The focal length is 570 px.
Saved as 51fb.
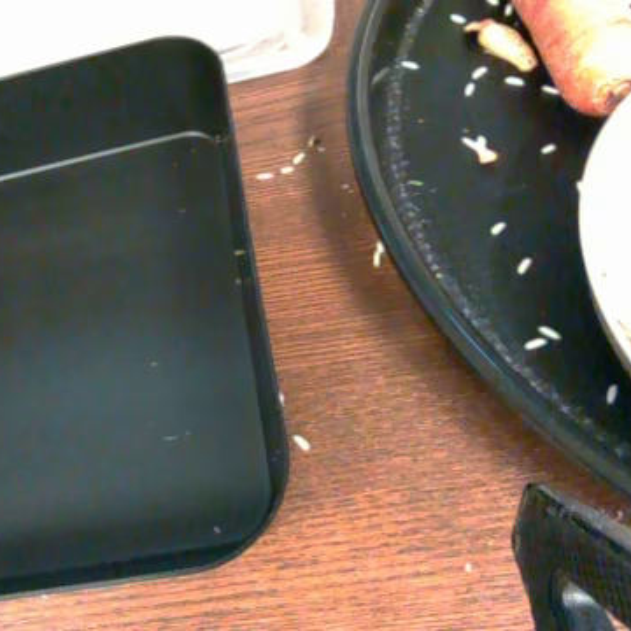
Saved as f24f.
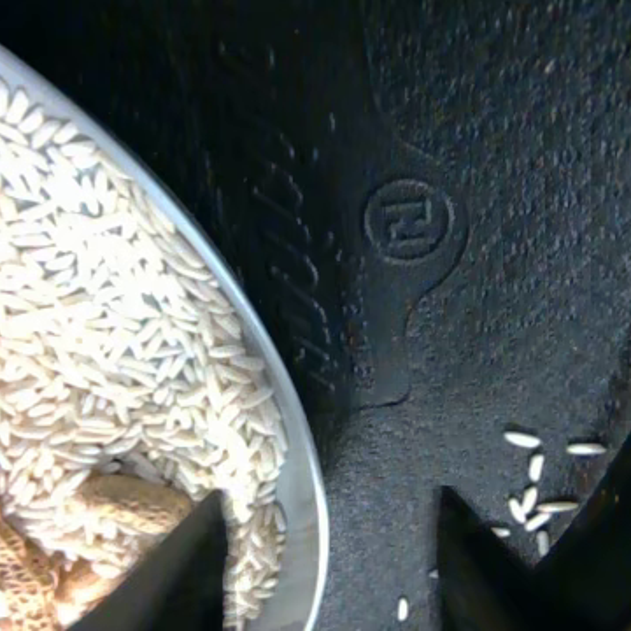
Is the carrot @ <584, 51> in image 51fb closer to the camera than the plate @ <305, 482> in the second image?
No.
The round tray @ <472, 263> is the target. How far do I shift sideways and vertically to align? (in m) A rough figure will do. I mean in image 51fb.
0.08 m to the right / 0.00 m up.
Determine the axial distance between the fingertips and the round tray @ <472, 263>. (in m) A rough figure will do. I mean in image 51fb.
0.11 m.
